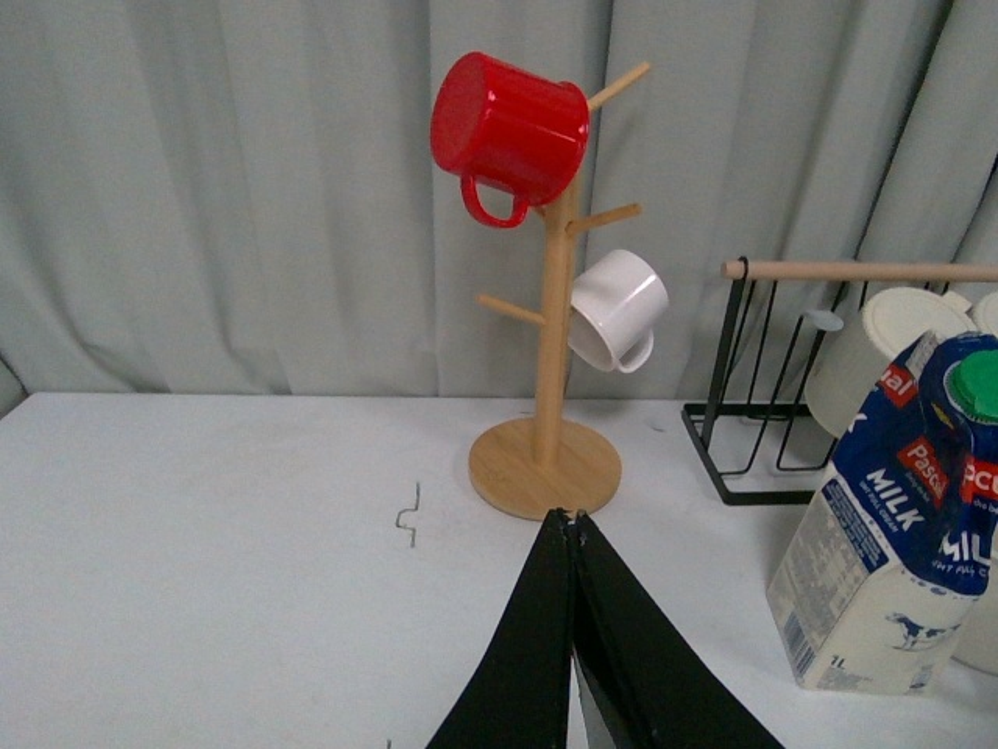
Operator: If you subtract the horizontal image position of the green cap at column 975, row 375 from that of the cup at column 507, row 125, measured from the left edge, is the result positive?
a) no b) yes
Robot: a)
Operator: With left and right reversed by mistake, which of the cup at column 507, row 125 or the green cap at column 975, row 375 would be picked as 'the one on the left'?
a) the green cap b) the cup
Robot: a)
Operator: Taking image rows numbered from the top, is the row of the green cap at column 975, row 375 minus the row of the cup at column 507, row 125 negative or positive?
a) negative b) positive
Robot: b)
